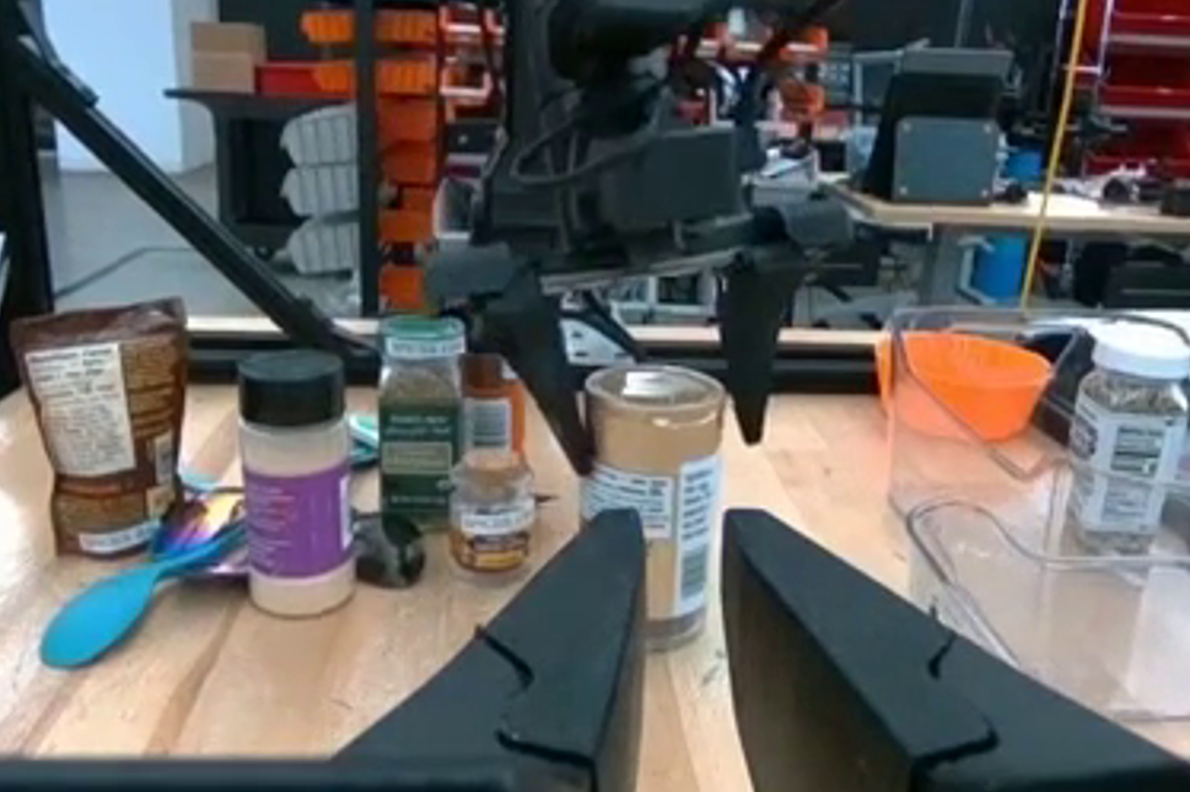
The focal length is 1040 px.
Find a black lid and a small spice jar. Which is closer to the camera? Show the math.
Black lid: at (291, 396), depth ≈ 42.0 cm
Small spice jar: at (494, 478), depth ≈ 47.3 cm
Compare the depths: 42.0 < 47.3
Answer: black lid
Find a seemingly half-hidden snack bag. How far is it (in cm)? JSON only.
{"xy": [100, 354], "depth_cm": 46.6}
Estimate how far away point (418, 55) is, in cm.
248.3
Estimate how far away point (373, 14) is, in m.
2.477
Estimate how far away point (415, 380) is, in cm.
50.3
